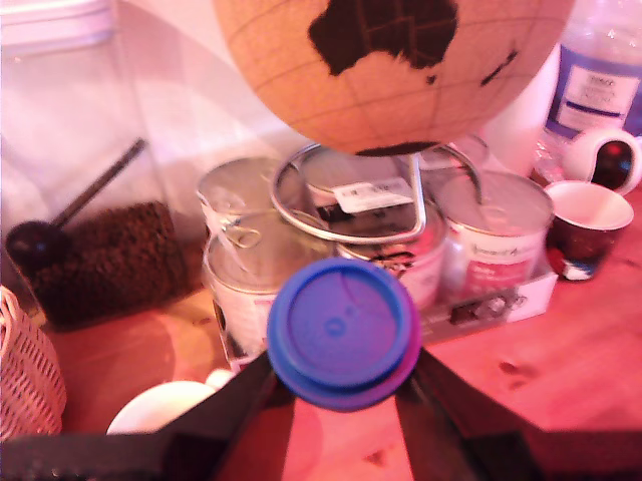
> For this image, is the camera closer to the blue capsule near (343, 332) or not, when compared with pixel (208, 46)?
Yes.
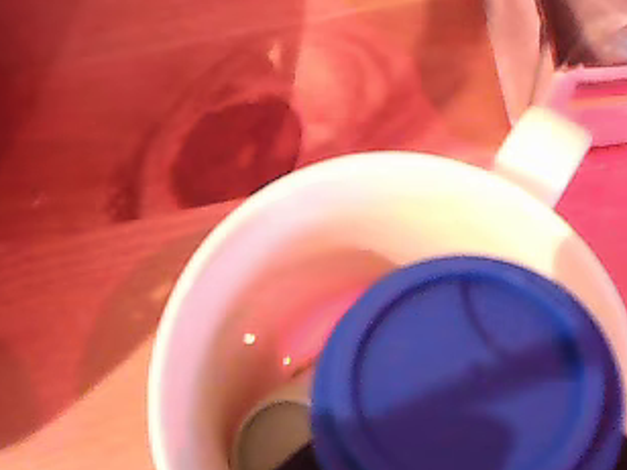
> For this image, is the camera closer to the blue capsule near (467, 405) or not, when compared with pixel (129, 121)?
Yes.
